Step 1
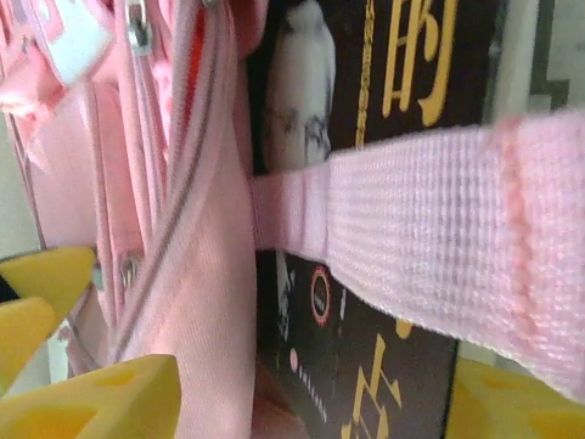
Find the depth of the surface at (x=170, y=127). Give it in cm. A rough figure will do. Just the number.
14

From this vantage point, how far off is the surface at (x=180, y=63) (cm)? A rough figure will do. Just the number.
13

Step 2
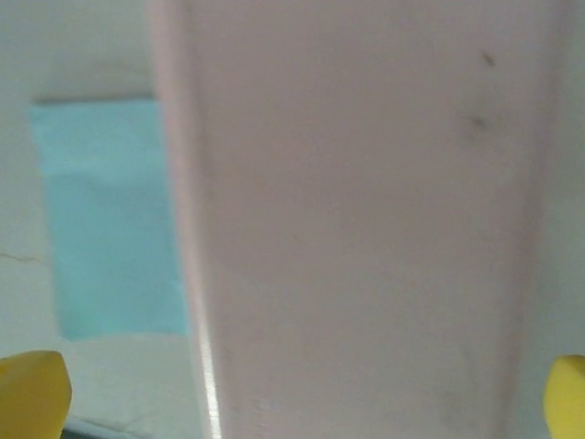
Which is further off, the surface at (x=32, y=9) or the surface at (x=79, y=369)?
surface at (x=79, y=369)

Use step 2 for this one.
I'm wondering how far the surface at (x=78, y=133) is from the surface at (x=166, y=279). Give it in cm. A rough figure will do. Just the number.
6

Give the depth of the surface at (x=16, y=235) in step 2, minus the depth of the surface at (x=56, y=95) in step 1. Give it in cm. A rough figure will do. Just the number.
-12

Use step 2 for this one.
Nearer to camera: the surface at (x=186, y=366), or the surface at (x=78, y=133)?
surface at (x=78, y=133)

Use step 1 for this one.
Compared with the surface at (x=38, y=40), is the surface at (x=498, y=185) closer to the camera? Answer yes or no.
Yes

